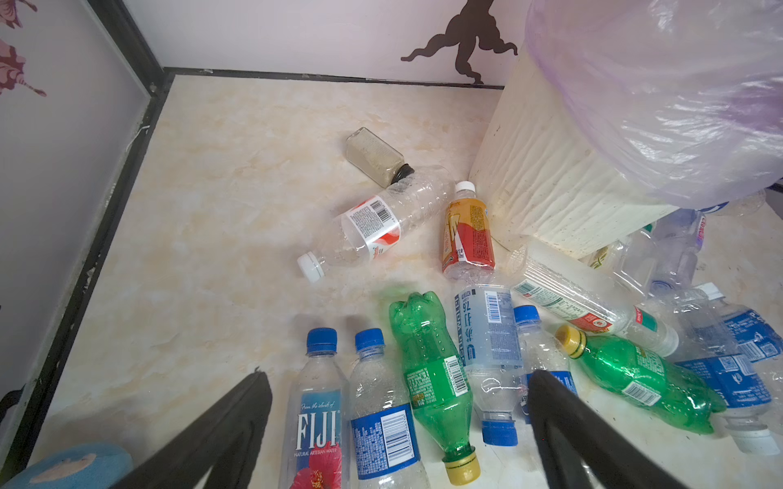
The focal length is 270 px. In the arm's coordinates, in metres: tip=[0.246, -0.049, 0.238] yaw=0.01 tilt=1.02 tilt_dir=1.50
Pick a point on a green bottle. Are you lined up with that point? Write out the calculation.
Green bottle: at (441, 396)
Where the gripper would land if lowered vertically: (372, 403)
Error right in the image ≈ 0.062 m
Error up in the image ≈ 0.004 m
Image right, in the arm's axes = (cos(yaw), sin(yaw)) = (cos(0.01), sin(0.01)) = (1.000, 0.010)
Image up, in the arm's axes = (-sin(yaw), cos(yaw)) = (-0.010, 1.000)
Move = error right × image right + error up × image up = 0.062 × (1.000, 0.010) + 0.004 × (-0.010, 1.000) = (0.062, 0.005) m
New position = tip + move = (0.246, -0.049) + (0.062, 0.005) = (0.308, -0.044) m
Length of the move = √(0.062² + 0.005²) = 0.062 m
Lined up (within 0.02 m)? 0.062 ≥ 0.02, so no
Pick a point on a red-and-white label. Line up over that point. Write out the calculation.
Red-and-white label: at (373, 219)
Where the gripper would land if lowered vertically: (372, 403)
Error right in the image ≈ -0.005 m
Error up in the image ≈ 0.174 m
Image right, in the arm's axes = (cos(yaw), sin(yaw)) = (cos(0.01), sin(0.01)) = (1.000, 0.010)
Image up, in the arm's axes = (-sin(yaw), cos(yaw)) = (-0.010, 1.000)
Move = error right × image right + error up × image up = -0.005 × (1.000, 0.010) + 0.174 × (-0.010, 1.000) = (-0.007, 0.174) m
New position = tip + move = (0.246, -0.049) + (-0.007, 0.174) = (0.239, 0.125) m
Length of the move = √((-0.007)² + 0.174²) = 0.174 m
Lined up before the move (within 0.02 m)? 0.174 ≥ 0.02, so no
